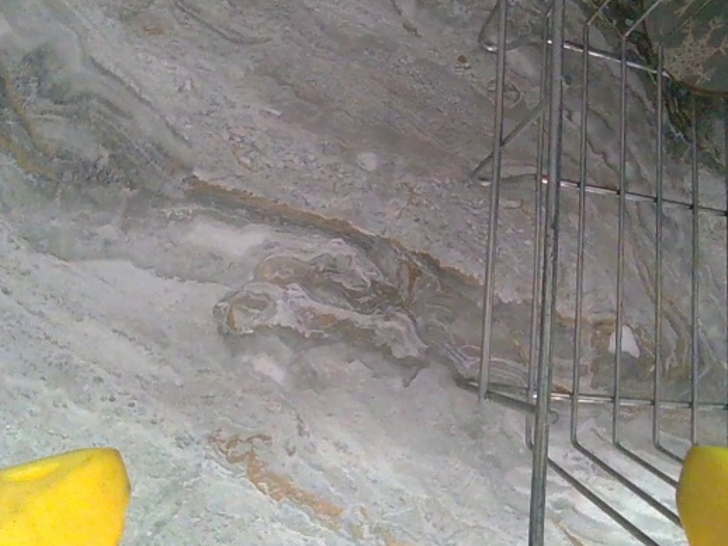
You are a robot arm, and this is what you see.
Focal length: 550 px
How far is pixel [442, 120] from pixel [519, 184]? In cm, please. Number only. 6
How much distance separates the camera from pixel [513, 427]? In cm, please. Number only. 29
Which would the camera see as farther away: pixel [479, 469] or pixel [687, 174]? pixel [687, 174]
